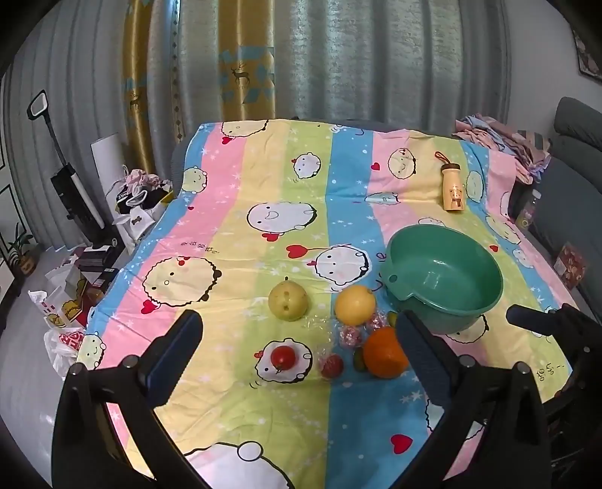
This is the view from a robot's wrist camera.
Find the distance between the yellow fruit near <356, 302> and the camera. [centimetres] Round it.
Approximately 28cm.
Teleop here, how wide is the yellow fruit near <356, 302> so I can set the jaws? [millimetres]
Maybe 55mm.
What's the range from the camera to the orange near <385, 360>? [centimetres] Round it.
22cm.
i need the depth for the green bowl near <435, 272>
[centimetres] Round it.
The camera is 38cm from the green bowl near <435, 272>.
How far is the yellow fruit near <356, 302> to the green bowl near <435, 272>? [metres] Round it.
About 0.21m.
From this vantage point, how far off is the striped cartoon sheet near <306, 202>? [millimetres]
Around 619mm.
